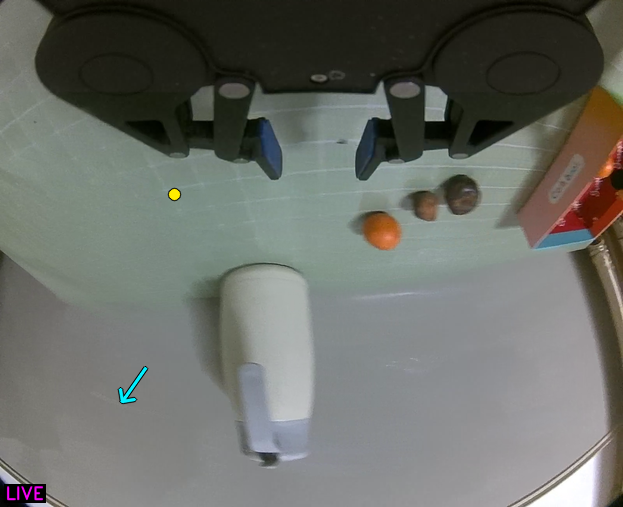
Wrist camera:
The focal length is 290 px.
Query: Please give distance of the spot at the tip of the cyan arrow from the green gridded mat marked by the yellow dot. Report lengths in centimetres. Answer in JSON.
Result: {"estimate_cm": 43.1}
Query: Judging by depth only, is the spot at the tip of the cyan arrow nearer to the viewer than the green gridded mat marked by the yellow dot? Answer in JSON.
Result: {"estimate": false}
